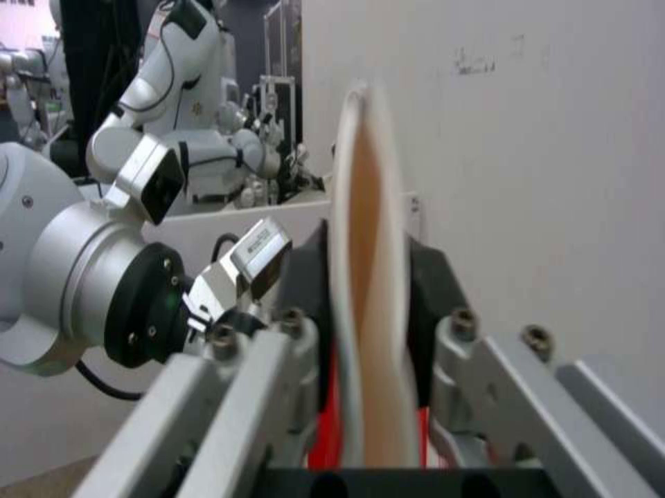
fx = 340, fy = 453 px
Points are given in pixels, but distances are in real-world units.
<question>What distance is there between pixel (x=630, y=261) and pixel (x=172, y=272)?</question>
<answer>26.6 inches</answer>
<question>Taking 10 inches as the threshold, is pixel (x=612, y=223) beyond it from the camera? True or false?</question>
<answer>true</answer>
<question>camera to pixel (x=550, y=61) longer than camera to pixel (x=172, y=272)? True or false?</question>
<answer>true</answer>
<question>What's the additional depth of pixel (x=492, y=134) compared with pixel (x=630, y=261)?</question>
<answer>8.9 inches</answer>
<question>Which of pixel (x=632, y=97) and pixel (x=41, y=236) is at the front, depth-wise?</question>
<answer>pixel (x=41, y=236)</answer>
